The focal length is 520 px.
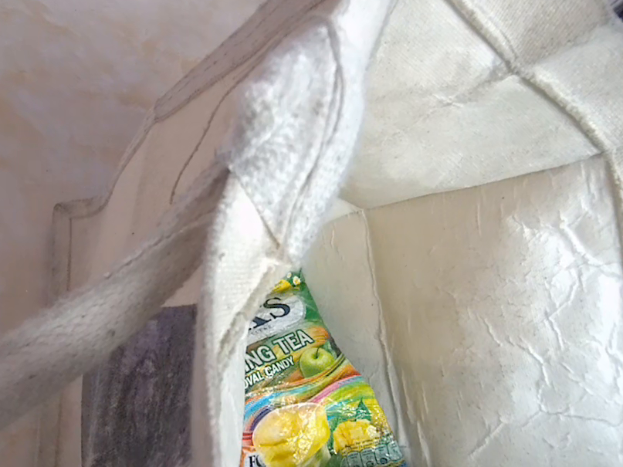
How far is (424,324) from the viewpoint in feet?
1.070

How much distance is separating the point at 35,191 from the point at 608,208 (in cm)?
33.5

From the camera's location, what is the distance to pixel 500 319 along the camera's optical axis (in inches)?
11.69

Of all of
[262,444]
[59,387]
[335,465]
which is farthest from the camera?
[335,465]

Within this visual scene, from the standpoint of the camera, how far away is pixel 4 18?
38.4 centimetres

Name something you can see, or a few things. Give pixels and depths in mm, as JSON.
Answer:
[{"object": "bagged Spring Tea packet", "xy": [315, 421], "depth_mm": 305}]

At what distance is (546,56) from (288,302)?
0.193 meters

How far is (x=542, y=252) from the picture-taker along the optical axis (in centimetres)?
28.1

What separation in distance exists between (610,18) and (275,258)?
0.171 metres

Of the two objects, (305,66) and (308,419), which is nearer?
(305,66)

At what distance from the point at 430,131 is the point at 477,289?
0.320ft

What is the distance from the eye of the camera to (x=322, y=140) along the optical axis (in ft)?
0.326

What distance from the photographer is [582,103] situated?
0.226m

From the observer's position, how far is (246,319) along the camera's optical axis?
9.0cm

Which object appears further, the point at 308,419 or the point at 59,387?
the point at 308,419

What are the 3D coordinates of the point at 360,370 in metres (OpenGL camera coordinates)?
(0.029, -0.084, -0.341)

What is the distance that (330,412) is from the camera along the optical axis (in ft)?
1.019

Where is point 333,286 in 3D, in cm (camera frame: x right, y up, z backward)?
(1.1, -3.4, -35.1)
